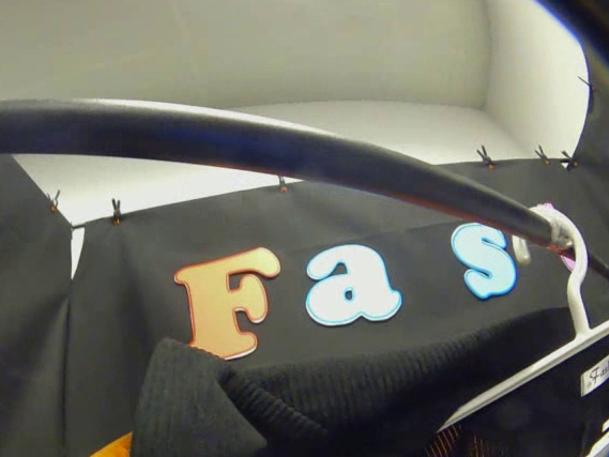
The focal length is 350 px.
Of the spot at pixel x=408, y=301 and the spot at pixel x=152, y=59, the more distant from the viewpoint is the spot at pixel x=152, y=59.
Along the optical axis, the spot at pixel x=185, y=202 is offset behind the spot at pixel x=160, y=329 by 281 mm.
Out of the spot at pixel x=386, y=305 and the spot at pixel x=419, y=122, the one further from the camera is the spot at pixel x=419, y=122.
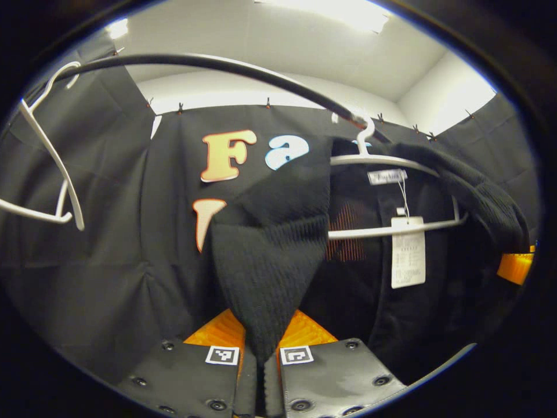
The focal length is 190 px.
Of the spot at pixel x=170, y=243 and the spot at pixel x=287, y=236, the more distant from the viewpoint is the spot at pixel x=170, y=243.
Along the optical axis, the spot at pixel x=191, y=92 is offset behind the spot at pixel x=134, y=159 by 273 mm.
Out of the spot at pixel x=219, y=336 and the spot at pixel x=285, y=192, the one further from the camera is the spot at pixel x=285, y=192.
